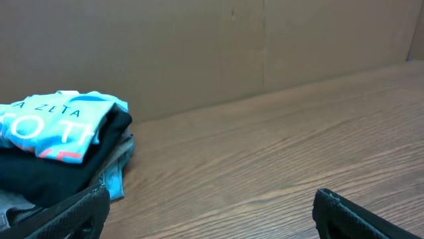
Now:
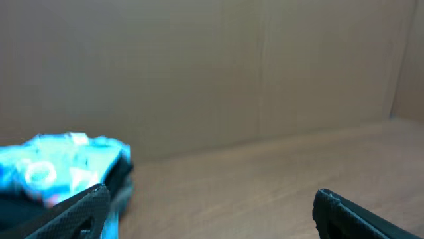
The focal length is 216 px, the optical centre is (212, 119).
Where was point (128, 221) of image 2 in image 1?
[133, 175]
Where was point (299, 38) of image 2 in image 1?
out of view
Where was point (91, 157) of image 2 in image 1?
[83, 109]
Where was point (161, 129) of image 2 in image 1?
[159, 84]
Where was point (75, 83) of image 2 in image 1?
[58, 37]
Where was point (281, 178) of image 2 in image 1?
[289, 127]
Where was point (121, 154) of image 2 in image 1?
[116, 106]
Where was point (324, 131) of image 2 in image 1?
[333, 79]
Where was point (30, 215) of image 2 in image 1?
[24, 169]
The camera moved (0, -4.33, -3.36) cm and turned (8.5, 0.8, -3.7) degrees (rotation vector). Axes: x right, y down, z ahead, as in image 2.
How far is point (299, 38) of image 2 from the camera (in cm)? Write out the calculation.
In image 1: out of view, so can't triangulate
Estimated depth: about 67.7 cm
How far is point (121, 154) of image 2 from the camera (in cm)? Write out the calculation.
In image 1: (116, 106)
Lens distortion: small
Corrected for the turn = (116, 106) rotated by (-8.5, -0.8, 3.7) degrees = (112, 132)
Shift in y = 132 - 154 = -22 px
Pixels from centre = 132 - 119 = 13 px
Depth = (focal length * move down - pixels from centre * move ahead) / shift = (216 * (-4.33) - 13 * (-3.36)) / (-22) = (-935.28 - (-43.68)) / (-22) = -891.6 / (-22) = 40.5 cm
